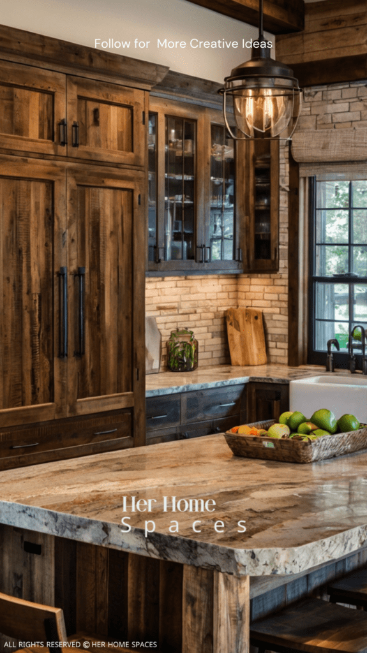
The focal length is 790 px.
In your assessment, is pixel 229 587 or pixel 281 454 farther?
pixel 281 454

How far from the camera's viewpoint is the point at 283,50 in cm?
606

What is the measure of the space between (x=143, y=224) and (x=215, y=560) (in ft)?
9.51

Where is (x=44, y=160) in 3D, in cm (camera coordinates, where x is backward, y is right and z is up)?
(-408, -71, 86)

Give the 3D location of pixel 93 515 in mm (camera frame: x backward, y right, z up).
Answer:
(-2281, -259, -545)

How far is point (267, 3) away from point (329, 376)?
265 centimetres

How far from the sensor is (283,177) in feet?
19.7

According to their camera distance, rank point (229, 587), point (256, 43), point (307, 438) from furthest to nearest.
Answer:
point (256, 43)
point (307, 438)
point (229, 587)

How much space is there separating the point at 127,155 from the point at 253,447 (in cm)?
213

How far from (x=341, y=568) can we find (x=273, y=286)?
11.6ft

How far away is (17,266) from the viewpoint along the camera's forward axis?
157 inches

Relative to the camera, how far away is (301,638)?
88.5 inches

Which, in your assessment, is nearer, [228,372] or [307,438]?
[307,438]

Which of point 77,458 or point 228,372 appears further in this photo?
point 228,372

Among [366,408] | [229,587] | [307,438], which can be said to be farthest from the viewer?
[366,408]

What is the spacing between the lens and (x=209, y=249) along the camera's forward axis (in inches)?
222

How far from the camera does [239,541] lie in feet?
6.72

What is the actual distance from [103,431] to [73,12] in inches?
95.2

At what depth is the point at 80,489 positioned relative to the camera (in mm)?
2596

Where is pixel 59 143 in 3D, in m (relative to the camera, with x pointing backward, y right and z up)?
(-4.14, -0.65, 0.96)

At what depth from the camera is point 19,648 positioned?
2496 mm

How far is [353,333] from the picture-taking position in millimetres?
5809

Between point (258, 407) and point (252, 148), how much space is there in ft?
6.45
